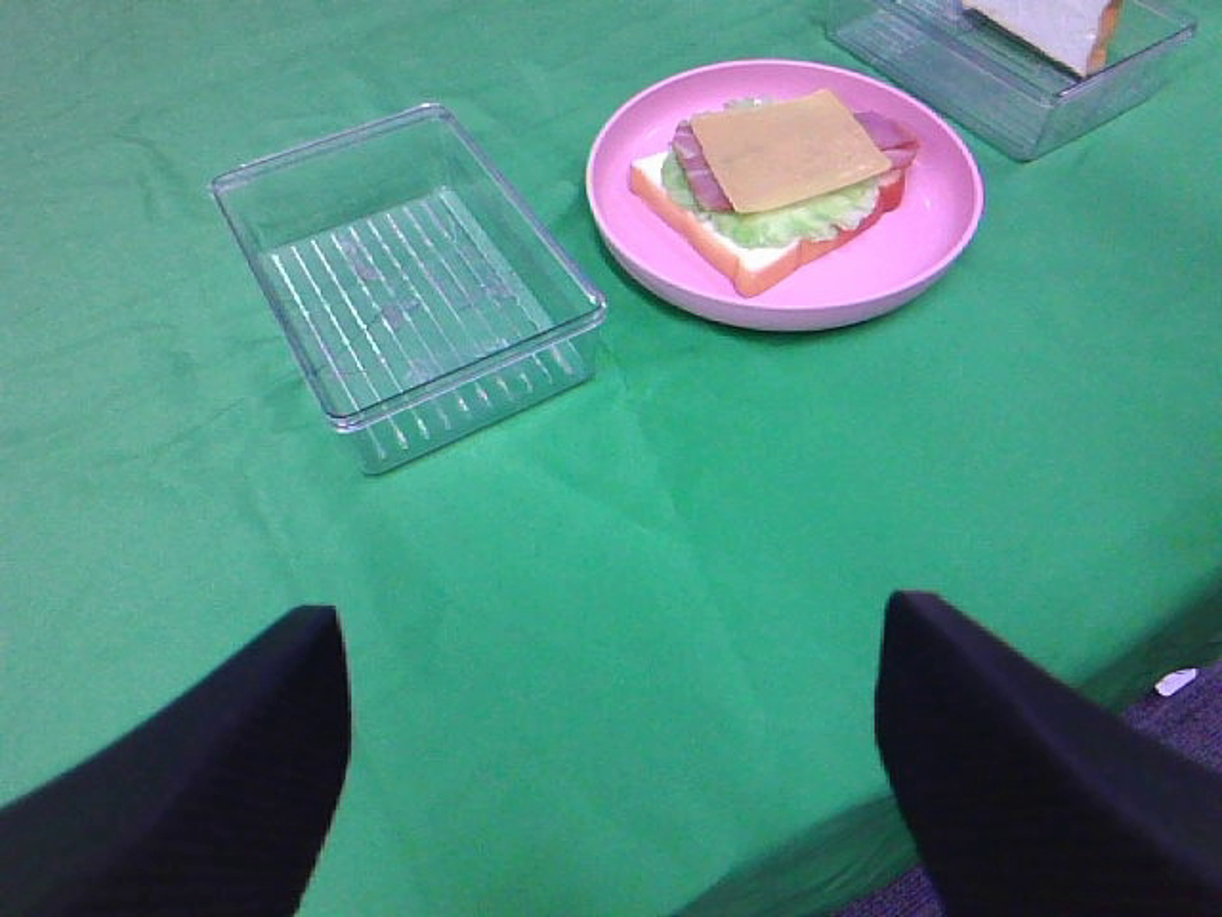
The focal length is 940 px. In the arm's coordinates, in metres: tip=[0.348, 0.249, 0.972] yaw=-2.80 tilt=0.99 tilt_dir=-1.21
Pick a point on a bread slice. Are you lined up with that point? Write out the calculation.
Bread slice: pixel (753, 268)
Spot straight below the gripper: below the image
Offset right in the image ≈ 0.074 m
Offset up in the image ≈ 0.297 m
Image right, in the arm's axes = (cos(yaw), sin(yaw)) = (cos(-2.80), sin(-2.80)) = (-0.942, -0.335)
Image up, in the arm's axes = (-sin(yaw), cos(yaw)) = (0.335, -0.942)
Move = offset right · image right + offset up · image up = 0.074 · (-0.942, -0.335) + 0.297 · (0.335, -0.942) = (0.030, -0.305) m
New position = tip + move = (0.348, 0.249) + (0.030, -0.305) = (0.378, -0.056) m
Length of the move = √(0.030² + (-0.305)²) = 0.306 m
Lined up (within 0.02 m)? 0.306 ≥ 0.02, so no
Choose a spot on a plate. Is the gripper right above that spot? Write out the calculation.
Plate: pixel (888, 266)
Spot straight below the gripper: below the image
Offset right in the image ≈ 0.148 m
Offset up in the image ≈ 0.312 m
Image right, in the arm's axes = (cos(yaw), sin(yaw)) = (cos(-2.80), sin(-2.80)) = (-0.942, -0.335)
Image up, in the arm's axes = (-sin(yaw), cos(yaw)) = (0.335, -0.942)
Move = offset right · image right + offset up · image up = 0.148 · (-0.942, -0.335) + 0.312 · (0.335, -0.942) = (-0.035, -0.343) m
New position = tip + move = (0.348, 0.249) + (-0.035, -0.343) = (0.313, -0.094) m
Length of the move = √((-0.035)² + (-0.343)²) = 0.345 m
Lined up (within 0.02 m)? 0.345 ≥ 0.02, so no
